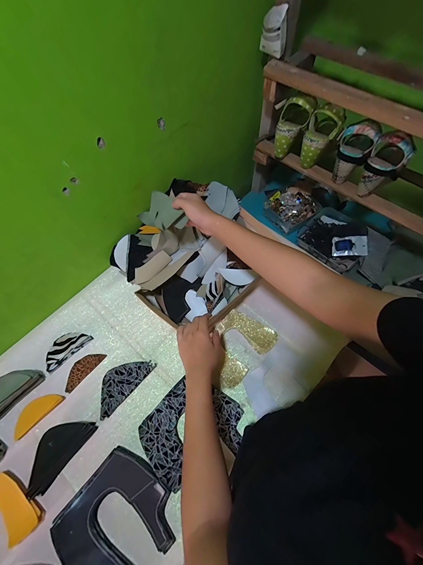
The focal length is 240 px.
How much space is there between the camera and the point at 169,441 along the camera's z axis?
0.50 meters

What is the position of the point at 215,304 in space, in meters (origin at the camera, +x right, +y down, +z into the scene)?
(0.010, 0.057, 0.623)

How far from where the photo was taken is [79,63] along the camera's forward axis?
0.38 meters

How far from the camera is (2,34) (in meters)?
0.31

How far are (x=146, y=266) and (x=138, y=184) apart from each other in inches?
7.93

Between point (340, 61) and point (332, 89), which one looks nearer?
point (332, 89)

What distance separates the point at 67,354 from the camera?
59.5cm

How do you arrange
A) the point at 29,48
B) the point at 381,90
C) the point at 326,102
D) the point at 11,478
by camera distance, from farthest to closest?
the point at 381,90, the point at 326,102, the point at 11,478, the point at 29,48

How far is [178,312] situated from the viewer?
60.6 centimetres

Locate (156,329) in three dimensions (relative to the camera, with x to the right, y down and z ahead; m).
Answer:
(-0.140, 0.120, 0.622)

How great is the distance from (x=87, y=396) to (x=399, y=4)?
131.3 cm

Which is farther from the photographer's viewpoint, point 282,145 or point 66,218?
point 282,145

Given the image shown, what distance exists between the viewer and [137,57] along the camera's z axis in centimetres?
43.9

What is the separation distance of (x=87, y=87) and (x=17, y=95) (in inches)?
4.19

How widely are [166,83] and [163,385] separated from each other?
658 millimetres

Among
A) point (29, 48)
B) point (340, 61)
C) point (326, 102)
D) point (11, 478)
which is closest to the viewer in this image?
point (29, 48)

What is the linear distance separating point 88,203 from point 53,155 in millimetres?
121

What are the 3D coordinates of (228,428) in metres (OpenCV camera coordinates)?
(0.036, 0.304, 0.509)

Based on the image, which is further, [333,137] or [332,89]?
[333,137]

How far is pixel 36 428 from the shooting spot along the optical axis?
0.54 meters

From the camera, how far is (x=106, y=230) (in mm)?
615

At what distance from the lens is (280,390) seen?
1.835 feet

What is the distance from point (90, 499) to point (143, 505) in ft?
0.33
